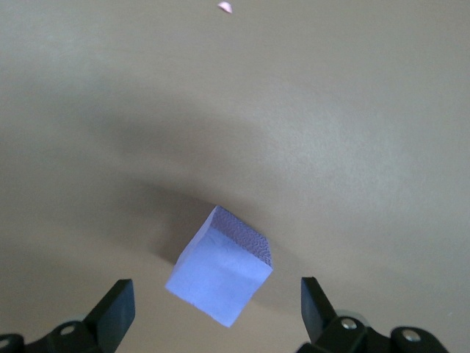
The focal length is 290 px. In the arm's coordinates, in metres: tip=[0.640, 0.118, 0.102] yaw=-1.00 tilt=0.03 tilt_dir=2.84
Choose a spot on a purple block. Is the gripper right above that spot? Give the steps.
Purple block: pixel (224, 264)
Where the gripper would land: (223, 250)
Offset right in the image ≈ 0.001 m
Offset up in the image ≈ -0.011 m
Image right, in the arm's axes = (cos(yaw), sin(yaw)) = (cos(-1.00), sin(-1.00)) = (0.540, -0.841)
Image up, in the arm's axes = (-sin(yaw), cos(yaw)) = (0.841, 0.540)
Move = offset right × image right + offset up × image up = 0.001 × (0.540, -0.841) + (-0.011) × (0.841, 0.540) = (-0.009, -0.007) m
New position = tip + move = (0.640, 0.118) + (-0.009, -0.007) = (0.631, 0.111) m
Distance to move = √((-0.009)² + (-0.007)²) = 0.011 m
Lined up (within 0.02 m)? 0.011 < 0.02, so yes
